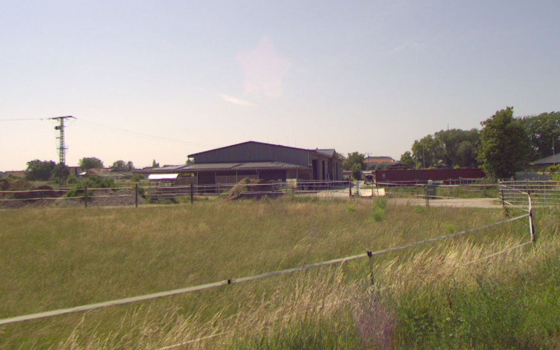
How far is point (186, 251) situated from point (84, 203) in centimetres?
2587

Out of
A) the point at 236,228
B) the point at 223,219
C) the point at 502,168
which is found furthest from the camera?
the point at 502,168

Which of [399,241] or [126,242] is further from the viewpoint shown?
[126,242]

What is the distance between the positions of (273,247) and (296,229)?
19.3 feet

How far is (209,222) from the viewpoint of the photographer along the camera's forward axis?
25269 millimetres

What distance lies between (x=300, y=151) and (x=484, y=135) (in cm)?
2415

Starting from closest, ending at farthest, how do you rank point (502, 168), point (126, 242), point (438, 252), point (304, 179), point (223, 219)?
1. point (438, 252)
2. point (126, 242)
3. point (223, 219)
4. point (502, 168)
5. point (304, 179)

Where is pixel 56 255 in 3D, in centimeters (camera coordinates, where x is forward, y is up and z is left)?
(1645, -240, 694)

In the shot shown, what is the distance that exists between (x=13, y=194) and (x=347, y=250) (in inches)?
1599

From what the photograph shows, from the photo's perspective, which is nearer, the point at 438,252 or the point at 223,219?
the point at 438,252

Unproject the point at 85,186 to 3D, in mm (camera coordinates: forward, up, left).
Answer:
(46542, -910, 17132)

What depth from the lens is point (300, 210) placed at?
2962 cm

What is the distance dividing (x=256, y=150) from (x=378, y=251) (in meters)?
59.0

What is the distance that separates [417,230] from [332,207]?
11.4 meters

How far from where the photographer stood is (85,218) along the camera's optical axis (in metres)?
30.9

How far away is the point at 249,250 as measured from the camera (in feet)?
53.3

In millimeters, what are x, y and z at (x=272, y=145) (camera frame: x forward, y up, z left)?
(73018, 3920, 1030)

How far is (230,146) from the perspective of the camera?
74.2m

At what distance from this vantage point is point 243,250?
16355 mm

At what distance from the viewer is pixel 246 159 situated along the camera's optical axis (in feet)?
242

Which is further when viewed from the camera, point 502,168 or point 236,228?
point 502,168

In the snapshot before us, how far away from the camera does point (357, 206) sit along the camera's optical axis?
28.8 m

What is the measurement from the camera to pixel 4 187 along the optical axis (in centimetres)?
4780
